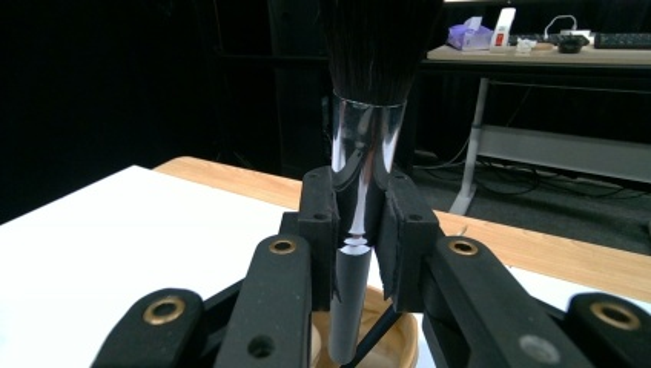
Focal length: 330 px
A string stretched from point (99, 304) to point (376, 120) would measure 0.350 m.
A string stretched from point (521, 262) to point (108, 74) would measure 1.334 m.
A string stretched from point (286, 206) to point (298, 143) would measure 1.133 m.
